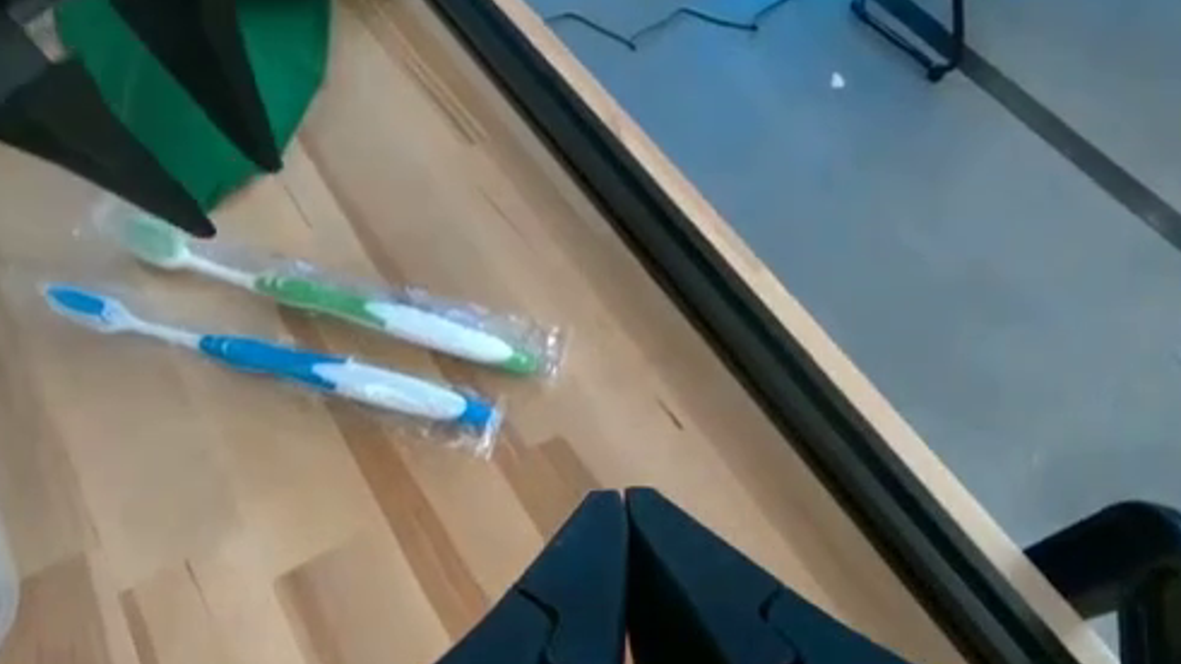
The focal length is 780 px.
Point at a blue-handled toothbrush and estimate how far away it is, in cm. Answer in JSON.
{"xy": [333, 374], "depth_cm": 29.1}
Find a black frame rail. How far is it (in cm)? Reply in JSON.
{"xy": [1011, 645], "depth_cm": 24.4}
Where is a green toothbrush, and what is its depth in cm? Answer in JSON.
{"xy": [155, 241], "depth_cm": 32.7}
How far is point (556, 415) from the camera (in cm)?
29.5
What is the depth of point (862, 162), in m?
1.538
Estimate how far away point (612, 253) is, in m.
0.331
